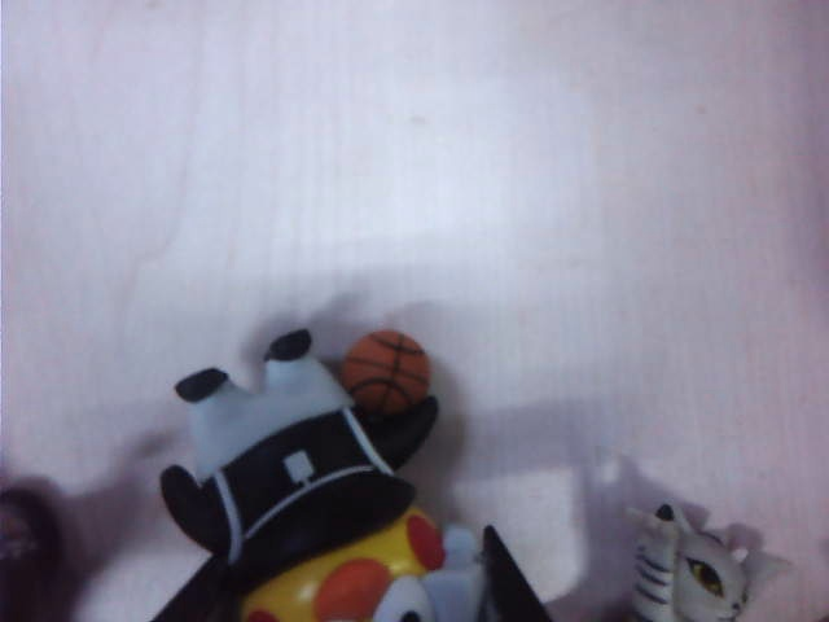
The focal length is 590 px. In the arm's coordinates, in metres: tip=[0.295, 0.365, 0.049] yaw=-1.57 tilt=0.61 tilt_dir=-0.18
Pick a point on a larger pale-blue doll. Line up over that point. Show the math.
Larger pale-blue doll: pixel (305, 480)
Spot straight below the gripper: (366, 538)
Offset right in the picture ≈ -0.009 m
Offset up in the picture ≈ 0.012 m
Picture right, in the arm's axes = (cos(yaw), sin(yaw)) = (cos(-1.57), sin(-1.57)) = (0.001, -1.000)
Picture up, in the arm's axes = (-sin(yaw), cos(yaw)) = (1.000, 0.001)
Move = offset right · picture right + offset up · picture up = -0.009 · (0.001, -1.000) + 0.012 · (1.000, 0.001) = (0.012, 0.009) m
New position = tip + move = (0.295, 0.365) + (0.012, 0.009) = (0.307, 0.374) m
Length of the move = √(0.012² + 0.009²) = 0.015 m
Lined up before the move (within 0.02 m)? 0.015 < 0.02, so yes
